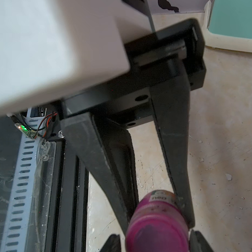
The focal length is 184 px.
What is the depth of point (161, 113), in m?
0.092
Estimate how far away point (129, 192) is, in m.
0.129
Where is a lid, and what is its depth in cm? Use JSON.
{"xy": [157, 249], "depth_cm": 9.3}
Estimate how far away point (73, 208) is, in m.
0.320
